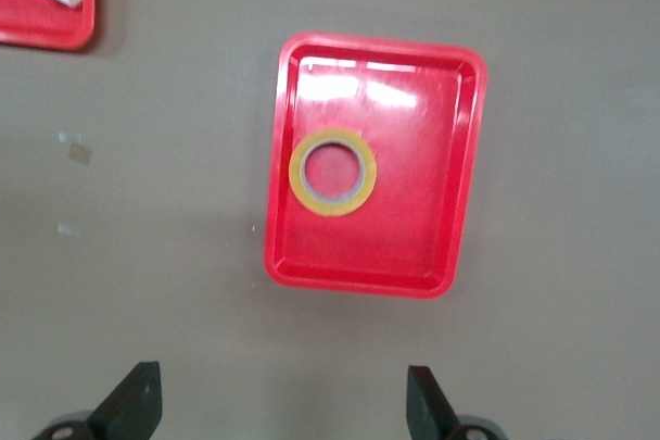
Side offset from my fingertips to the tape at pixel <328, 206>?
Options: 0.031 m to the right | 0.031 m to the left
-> 0.031 m to the right
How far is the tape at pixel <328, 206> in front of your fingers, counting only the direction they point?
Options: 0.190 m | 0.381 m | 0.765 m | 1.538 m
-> 0.381 m
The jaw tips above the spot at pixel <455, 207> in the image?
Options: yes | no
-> no
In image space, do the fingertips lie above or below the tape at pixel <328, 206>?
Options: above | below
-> below
